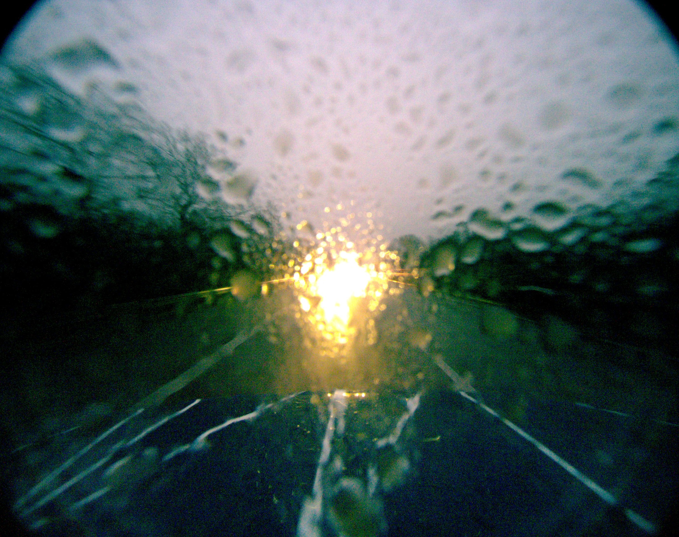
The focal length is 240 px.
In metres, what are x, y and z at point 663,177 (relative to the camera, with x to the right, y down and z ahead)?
(56.95, -16.56, 42.12)

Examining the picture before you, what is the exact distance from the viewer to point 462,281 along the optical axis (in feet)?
45.4

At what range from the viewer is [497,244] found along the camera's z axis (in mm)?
56755

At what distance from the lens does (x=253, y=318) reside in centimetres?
883

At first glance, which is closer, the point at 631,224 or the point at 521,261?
the point at 631,224

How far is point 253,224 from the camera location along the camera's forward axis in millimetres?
63154

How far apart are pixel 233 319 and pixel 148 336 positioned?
2415 mm

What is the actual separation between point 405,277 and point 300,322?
2171 centimetres

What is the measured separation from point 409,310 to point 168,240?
4135cm

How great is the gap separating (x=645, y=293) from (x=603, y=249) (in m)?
43.3

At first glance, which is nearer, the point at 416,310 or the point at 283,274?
the point at 416,310

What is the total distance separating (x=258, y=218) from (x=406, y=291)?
187 ft

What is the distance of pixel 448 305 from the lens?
9956 mm

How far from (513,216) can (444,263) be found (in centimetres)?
2160

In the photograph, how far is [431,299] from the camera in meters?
11.8

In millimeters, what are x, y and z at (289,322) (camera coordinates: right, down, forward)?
(-1683, 1684, 7798)

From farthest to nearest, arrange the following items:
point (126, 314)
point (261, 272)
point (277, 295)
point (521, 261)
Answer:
point (521, 261)
point (261, 272)
point (277, 295)
point (126, 314)

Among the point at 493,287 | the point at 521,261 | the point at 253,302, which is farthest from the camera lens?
the point at 521,261

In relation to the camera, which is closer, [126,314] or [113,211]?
[126,314]

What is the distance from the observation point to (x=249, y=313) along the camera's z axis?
9.63 meters

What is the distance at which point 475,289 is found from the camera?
1352cm

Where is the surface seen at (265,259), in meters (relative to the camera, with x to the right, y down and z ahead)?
(-19.78, -3.17, 62.63)

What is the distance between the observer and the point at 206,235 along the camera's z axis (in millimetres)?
45909
